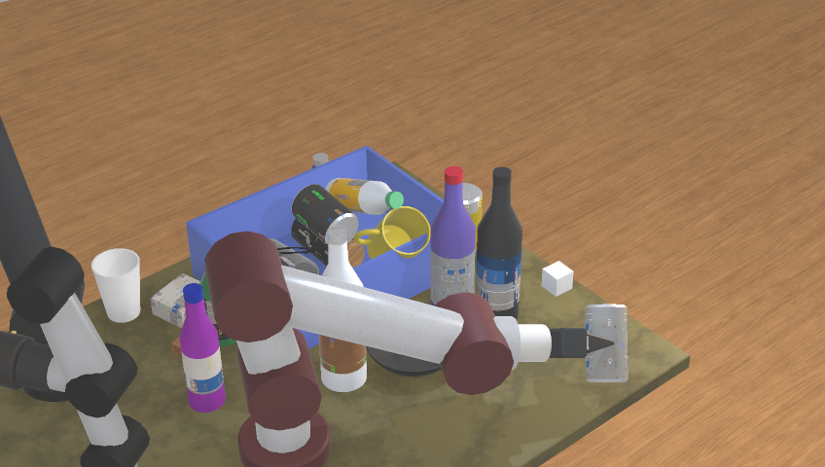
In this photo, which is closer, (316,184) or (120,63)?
(316,184)

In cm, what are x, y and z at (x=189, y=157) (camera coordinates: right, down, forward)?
(-68.3, -23.4, 418.0)

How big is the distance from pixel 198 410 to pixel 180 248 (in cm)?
164.8

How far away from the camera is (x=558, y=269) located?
2439 mm

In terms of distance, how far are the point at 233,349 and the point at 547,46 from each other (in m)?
2.659

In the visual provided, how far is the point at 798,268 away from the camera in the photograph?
371.6 centimetres

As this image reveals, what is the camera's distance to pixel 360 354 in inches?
87.11

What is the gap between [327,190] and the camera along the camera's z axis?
8.174 ft

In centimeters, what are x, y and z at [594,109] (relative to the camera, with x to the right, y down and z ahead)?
(58.6, -39.8, 438.8)

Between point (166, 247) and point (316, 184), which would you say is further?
point (166, 247)

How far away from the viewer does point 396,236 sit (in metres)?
2.470

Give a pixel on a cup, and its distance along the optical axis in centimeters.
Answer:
[119, 283], 232.5 centimeters

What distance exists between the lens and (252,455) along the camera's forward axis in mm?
2079

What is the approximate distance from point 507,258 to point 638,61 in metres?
2.512

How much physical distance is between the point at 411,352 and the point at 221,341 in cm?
43.4

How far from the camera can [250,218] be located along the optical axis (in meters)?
2.509

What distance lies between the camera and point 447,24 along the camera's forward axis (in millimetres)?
4860

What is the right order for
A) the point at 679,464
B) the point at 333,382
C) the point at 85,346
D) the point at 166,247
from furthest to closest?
the point at 166,247 → the point at 679,464 → the point at 333,382 → the point at 85,346
